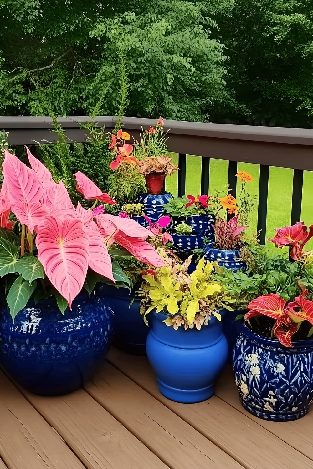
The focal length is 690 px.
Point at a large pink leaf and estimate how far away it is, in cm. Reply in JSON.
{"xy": [64, 254], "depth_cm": 248.4}
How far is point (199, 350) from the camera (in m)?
2.672
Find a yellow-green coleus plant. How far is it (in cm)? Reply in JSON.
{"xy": [183, 293], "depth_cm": 271.1}
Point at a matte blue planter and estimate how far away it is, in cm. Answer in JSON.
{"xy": [187, 358], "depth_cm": 266.2}
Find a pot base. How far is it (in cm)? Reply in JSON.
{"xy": [273, 414], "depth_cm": 262.0}
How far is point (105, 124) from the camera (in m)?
3.971
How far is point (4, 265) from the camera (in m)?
2.532
